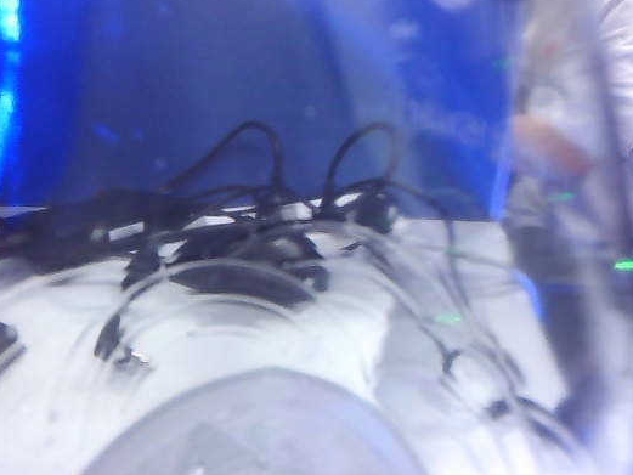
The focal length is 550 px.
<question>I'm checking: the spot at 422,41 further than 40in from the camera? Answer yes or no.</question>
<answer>no</answer>
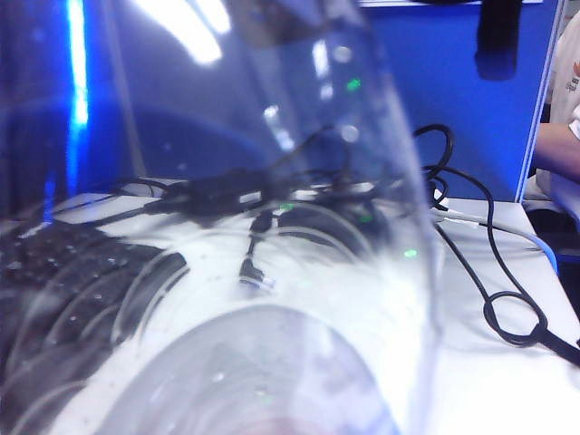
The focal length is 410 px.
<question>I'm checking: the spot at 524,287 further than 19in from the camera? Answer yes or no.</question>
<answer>no</answer>
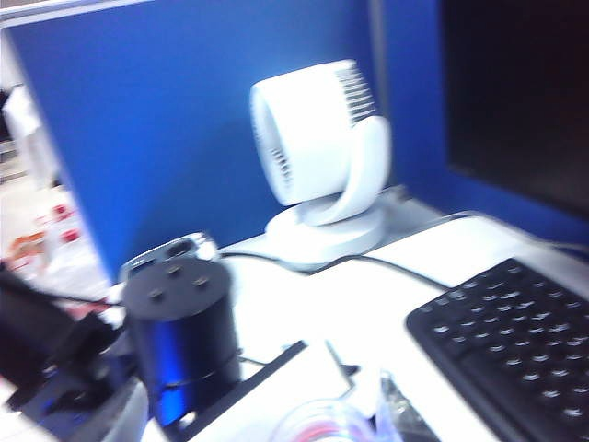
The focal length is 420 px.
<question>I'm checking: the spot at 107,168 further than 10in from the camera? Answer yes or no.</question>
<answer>yes</answer>
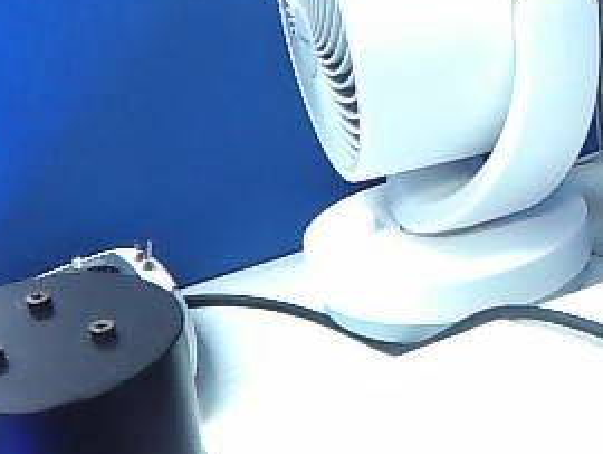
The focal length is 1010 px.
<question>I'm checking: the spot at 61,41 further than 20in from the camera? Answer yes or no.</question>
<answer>yes</answer>
